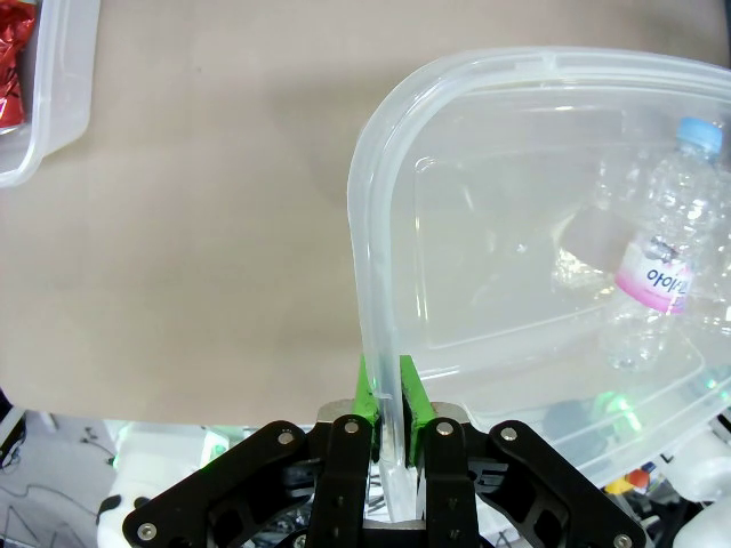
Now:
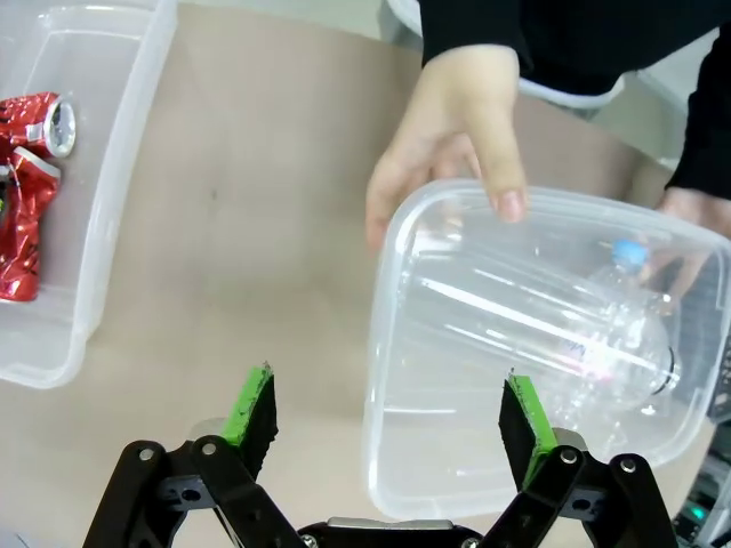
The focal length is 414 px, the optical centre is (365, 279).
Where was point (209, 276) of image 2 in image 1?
[194, 39]
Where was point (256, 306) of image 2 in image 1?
[250, 57]
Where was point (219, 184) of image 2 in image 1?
out of view
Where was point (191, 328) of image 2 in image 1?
[182, 100]
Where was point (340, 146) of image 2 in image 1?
out of view
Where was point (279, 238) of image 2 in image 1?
out of view
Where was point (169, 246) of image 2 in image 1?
[149, 23]
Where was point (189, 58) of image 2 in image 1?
out of view
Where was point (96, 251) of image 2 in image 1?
[55, 19]
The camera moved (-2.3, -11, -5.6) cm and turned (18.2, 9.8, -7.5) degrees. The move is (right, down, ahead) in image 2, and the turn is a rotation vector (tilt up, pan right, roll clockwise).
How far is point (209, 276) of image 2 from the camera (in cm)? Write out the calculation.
Match in image 1: (194, 39)
Lens distortion: too large to triangulate
Depth by eye ≈ 33.4 cm
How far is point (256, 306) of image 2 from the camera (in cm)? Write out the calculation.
Match in image 1: (250, 57)
Lens distortion: too large to triangulate
Depth by eye ≈ 34.6 cm
